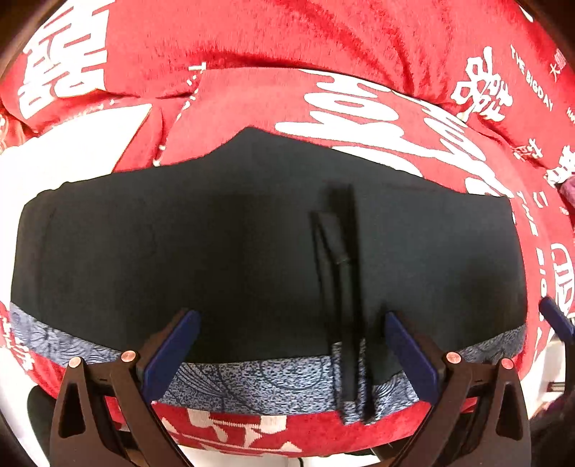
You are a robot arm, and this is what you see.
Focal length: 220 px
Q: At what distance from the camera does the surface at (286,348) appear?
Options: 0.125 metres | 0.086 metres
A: 0.125 metres
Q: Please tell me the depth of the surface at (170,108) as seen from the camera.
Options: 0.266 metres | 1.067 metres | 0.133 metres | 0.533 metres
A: 0.266 metres
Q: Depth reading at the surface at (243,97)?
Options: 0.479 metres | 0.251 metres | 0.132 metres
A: 0.251 metres
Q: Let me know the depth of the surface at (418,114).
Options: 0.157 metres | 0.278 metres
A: 0.278 metres
